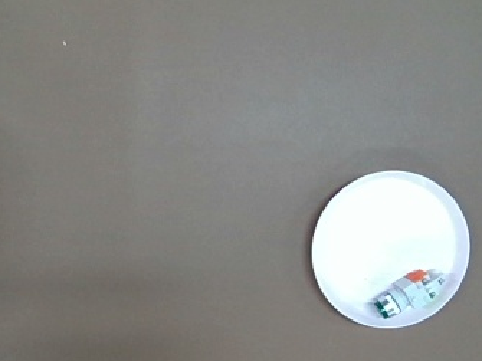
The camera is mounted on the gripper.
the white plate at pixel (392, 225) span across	7.3 in
